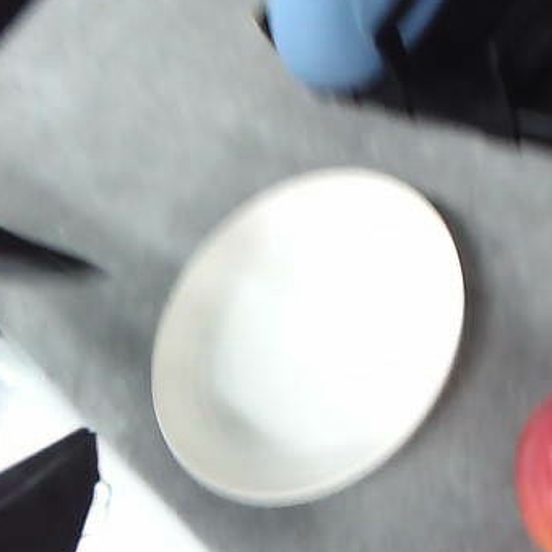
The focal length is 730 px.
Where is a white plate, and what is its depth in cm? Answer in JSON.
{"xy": [307, 340], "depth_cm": 43.3}
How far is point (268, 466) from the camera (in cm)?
39.6
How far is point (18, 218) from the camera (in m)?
0.636
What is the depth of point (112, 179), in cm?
60.3
